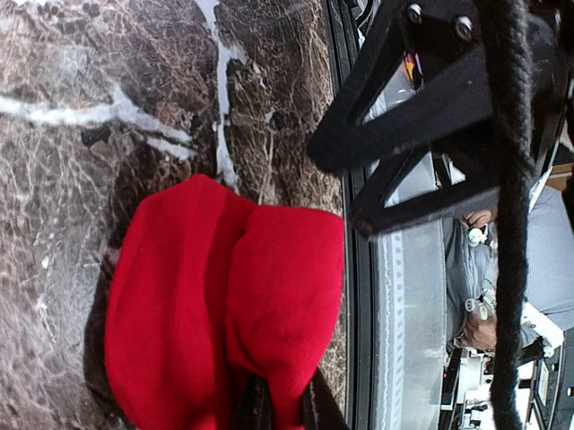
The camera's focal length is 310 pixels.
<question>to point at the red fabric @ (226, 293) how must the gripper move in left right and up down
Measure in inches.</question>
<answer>left 0.7 in / up 1.2 in</answer>
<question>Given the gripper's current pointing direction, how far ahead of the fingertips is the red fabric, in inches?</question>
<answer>0.3 in</answer>
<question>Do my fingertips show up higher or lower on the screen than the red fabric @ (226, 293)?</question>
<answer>lower</answer>
